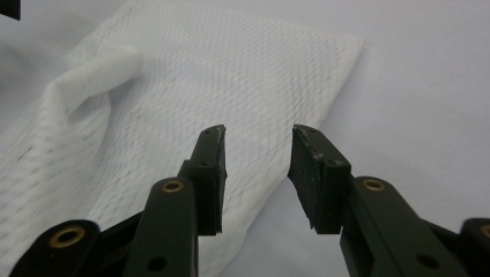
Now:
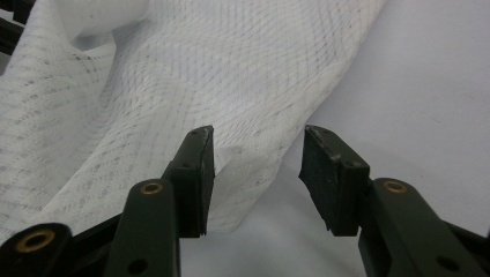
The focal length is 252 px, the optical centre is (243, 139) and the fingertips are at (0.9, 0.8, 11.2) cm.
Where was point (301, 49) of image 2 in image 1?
[273, 117]
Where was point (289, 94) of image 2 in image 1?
[270, 155]
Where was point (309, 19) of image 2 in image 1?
[282, 87]
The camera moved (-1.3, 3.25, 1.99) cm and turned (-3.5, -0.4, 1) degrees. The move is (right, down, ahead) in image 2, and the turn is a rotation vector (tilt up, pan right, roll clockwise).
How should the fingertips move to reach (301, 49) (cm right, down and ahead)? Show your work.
In image 1: (273, 117)
Lens distortion: small
Without the rotation = (273, 117) rotated by (3.5, 0.4, -1) degrees = (274, 101)
Shift in y = 101 - 49 = 52 px
Pixels from centre = 101 - 139 = -38 px
Depth = (focal length * move down - pixels from centre * move ahead) / shift = (252 * 3.25 - (-38) * 1.99) / 52 = (819 - (-75.62)) / 52 = 894.62 / 52 = 17.2 cm
Right of the camera = (x - centre x) * depth / focal length = (301 - 243) * 17.2 / 252 = 4.0 cm
Down from the camera = (y - centre y) * depth / focal length = (49 - 139) * 17.2 / 252 = -6.1 cm
Offset = (right, down, depth) - fingertips = (4.0, -6.1, 17.2) - (0.9, 0.8, 11.2) = (3.1, -6.9, 6.0) cm
Between the fingers? no
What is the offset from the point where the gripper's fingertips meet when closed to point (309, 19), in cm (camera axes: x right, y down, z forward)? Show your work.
In image 1: (282, 87)
Lens distortion: small
Without the rotation = (282, 87) rotated by (3.5, 0.4, -1) degrees = (283, 70)
Shift in y = 70 - 19 = 51 px
Pixels from centre = 70 - 139 = -69 px
Depth = (focal length * move down - pixels from centre * move ahead) / shift = (252 * 3.25 - (-69) * 1.99) / 51 = (819 - (-137.31)) / 51 = 956.31 / 51 = 18.8 cm
Right of the camera = (x - centre x) * depth / focal length = (309 - 243) * 18.8 / 252 = 4.9 cm
Down from the camera = (y - centre y) * depth / focal length = (19 - 139) * 18.8 / 252 = -9.0 cm
Offset = (right, down, depth) - fingertips = (4.9, -9.0, 18.8) - (0.9, 0.8, 11.2) = (4.0, -9.8, 7.6) cm
Between the fingers? no
